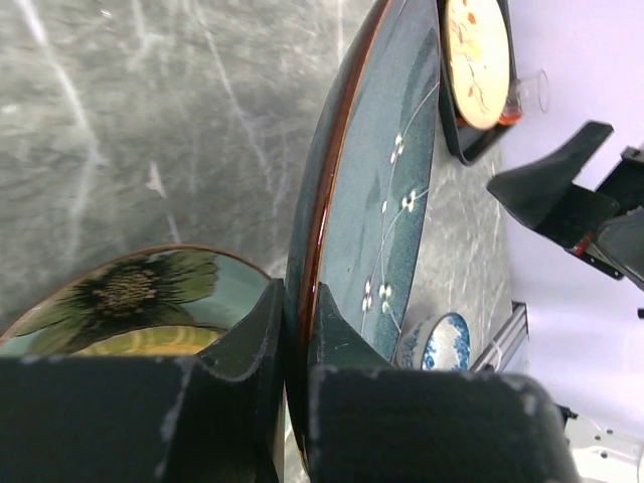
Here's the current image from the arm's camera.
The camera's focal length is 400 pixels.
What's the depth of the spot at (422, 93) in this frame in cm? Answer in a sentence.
Seen from the camera, the spot at (422, 93) lies at a depth of 21 cm.

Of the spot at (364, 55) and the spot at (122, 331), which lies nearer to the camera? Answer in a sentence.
Depth-wise, of the spot at (364, 55) and the spot at (122, 331), the nearer is the spot at (364, 55).

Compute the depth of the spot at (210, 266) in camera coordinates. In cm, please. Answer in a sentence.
The distance between the lens and the spot at (210, 266) is 23 cm.

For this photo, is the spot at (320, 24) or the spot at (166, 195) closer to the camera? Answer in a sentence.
Depth-wise, of the spot at (320, 24) and the spot at (166, 195), the nearer is the spot at (166, 195).

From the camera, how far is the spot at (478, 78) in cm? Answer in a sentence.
In this image, the depth of the spot at (478, 78) is roughly 58 cm.

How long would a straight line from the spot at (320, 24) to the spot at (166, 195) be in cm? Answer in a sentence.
From the spot at (320, 24) to the spot at (166, 195) it is 22 cm.

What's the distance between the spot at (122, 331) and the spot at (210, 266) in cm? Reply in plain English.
Straight-line distance, the spot at (122, 331) to the spot at (210, 266): 6 cm.

